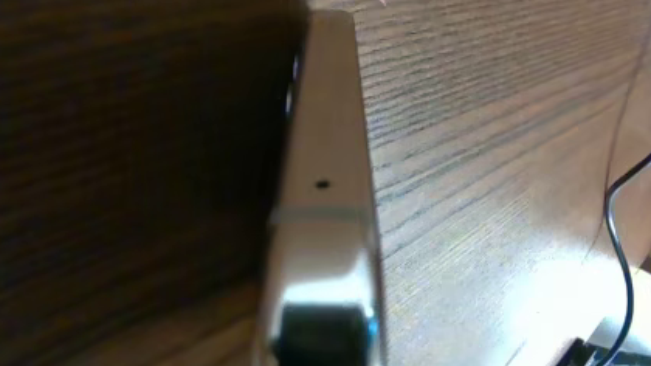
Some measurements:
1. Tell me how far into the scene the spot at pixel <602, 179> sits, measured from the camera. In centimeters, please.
30
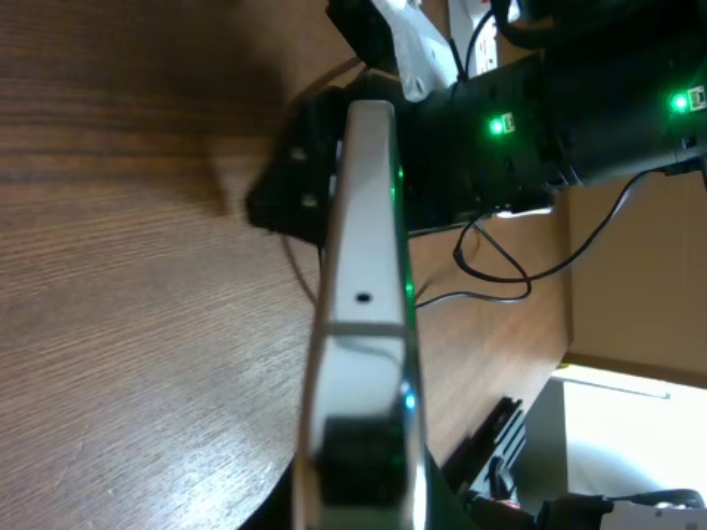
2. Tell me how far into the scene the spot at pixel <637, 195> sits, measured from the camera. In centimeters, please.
74
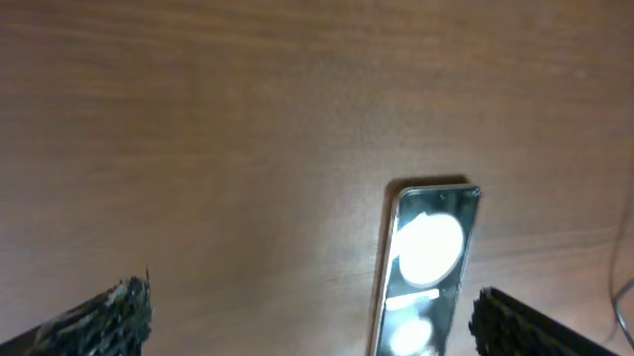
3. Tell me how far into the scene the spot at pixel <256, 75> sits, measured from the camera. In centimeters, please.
18
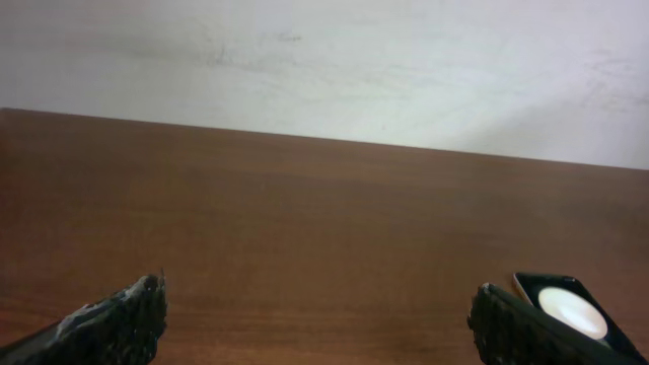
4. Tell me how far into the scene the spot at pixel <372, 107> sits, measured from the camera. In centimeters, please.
60
